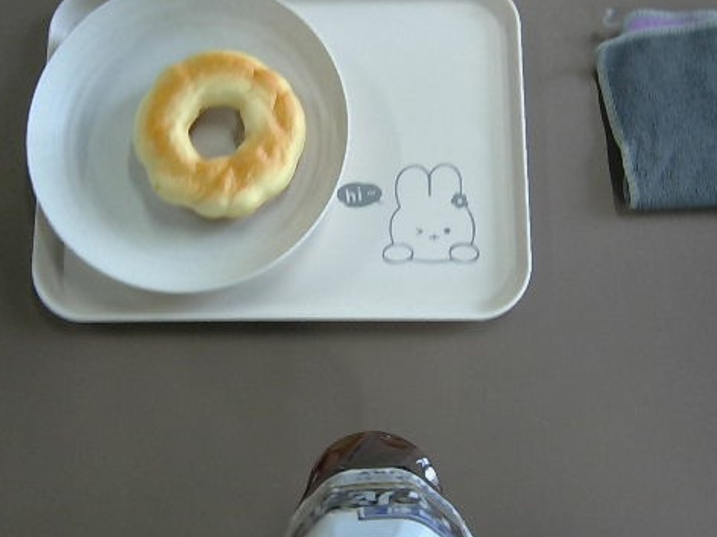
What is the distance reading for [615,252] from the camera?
446mm

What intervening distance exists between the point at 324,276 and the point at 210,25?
0.182 m

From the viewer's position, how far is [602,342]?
43.8cm

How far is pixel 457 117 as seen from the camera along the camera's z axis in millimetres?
455

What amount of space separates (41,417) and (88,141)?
0.578 feet

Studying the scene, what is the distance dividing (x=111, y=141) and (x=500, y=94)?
0.829ft

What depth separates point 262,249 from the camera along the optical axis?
430mm

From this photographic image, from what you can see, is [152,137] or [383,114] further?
[383,114]

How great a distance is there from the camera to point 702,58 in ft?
1.500

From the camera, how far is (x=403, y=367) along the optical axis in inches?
17.04

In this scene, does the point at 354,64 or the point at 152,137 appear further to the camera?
the point at 354,64

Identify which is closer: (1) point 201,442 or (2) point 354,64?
(1) point 201,442

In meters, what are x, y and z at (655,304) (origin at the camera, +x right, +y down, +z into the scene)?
(0.182, 0.022, 0.442)

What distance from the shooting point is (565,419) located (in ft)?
1.412

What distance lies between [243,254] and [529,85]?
0.703 feet

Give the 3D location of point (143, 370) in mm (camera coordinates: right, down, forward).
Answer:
(-133, 63, 429)

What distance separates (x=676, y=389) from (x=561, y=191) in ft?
0.452

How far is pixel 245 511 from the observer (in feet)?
1.372

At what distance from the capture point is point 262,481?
42.1 cm

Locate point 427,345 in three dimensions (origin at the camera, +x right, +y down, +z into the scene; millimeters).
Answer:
(42, 47, 435)

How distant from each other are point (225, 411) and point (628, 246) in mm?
269
